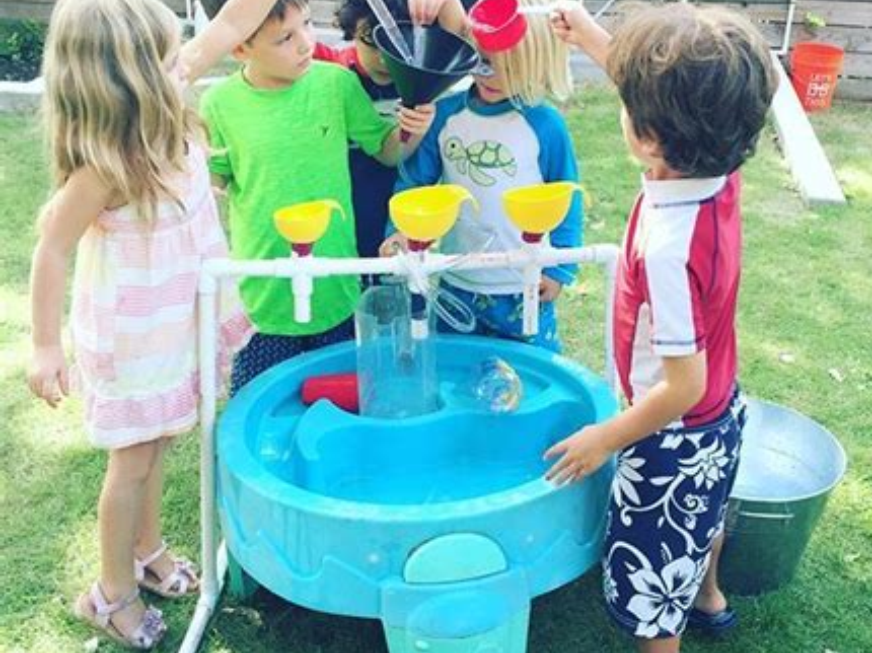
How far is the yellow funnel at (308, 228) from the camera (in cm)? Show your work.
Edges: (332, 200), (293, 251)
True size ≈ 10.9 cm
Size in the image = √((332 - 293)² + (251 - 200)²) = 64 px
Focal length ≈ 1010 px
Depth = focal length × true size / size in the image = 1010 × 10.9 / 64 = 172.0 cm
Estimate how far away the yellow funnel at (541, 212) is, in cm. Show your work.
Edges: (502, 202), (581, 190)
True size ≈ 13.6 cm
Size in the image = √((581 - 502)² + (202 - 190)²) = 80 px
Depth = focal length × true size / size in the image = 1010 × 13.6 / 80 = 171.7 cm
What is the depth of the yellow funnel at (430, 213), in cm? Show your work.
Edges: (390, 199), (471, 199)
True size ≈ 13.5 cm
Size in the image = 471 - 390 = 81 px
Depth = focal length × true size / size in the image = 1010 × 13.5 / 81 = 168.3 cm
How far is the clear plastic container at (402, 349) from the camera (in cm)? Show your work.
Edges: (390, 279), (400, 419)
True size ≈ 28.3 cm
Size in the image = √((400 - 390)² + (419 - 279)²) = 140 px
Depth = focal length × true size / size in the image = 1010 × 28.3 / 140 = 204.2 cm
